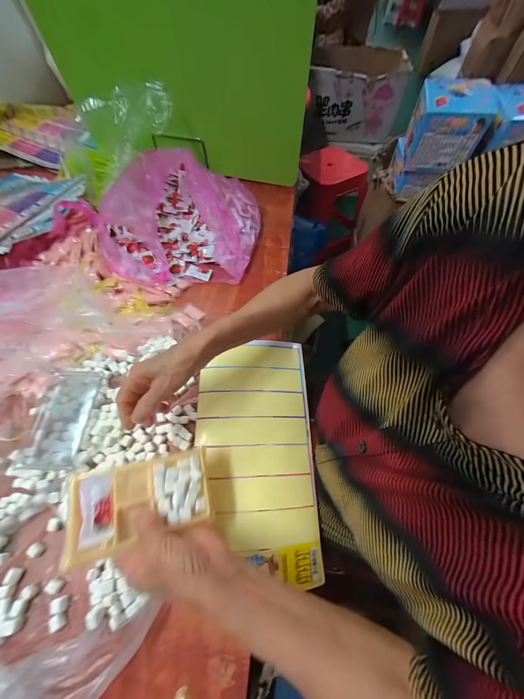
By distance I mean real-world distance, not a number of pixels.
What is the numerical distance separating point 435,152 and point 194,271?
0.698m

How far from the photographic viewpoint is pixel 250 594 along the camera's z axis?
0.219m

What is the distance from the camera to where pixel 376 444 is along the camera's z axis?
0.823 feet

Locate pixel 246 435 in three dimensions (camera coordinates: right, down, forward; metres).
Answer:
(-0.023, 0.132, 0.382)

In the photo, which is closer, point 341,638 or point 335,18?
point 341,638

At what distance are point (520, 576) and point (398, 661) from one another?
14.5 cm

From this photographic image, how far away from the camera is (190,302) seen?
48.5 centimetres

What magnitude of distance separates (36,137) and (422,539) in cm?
126.9

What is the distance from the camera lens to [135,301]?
46.4 centimetres

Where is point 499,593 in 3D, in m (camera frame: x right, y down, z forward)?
(0.138, 0.141, 0.144)

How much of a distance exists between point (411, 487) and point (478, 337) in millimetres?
121

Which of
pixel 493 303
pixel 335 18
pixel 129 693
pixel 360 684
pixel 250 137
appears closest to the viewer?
pixel 493 303

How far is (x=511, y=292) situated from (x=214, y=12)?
427 millimetres

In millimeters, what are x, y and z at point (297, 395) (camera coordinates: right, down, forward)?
(58, 76, 408)

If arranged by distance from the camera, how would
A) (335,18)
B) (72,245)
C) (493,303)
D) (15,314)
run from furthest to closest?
(335,18), (72,245), (15,314), (493,303)

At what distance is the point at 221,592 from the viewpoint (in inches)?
8.35

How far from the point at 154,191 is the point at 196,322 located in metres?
0.356

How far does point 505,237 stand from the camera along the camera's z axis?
159 millimetres

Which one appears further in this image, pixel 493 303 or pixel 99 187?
pixel 99 187

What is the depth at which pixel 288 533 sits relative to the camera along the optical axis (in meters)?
0.319

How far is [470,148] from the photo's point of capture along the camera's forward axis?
2.067 feet

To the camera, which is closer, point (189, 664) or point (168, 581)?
point (168, 581)

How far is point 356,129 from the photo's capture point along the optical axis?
1.567 meters
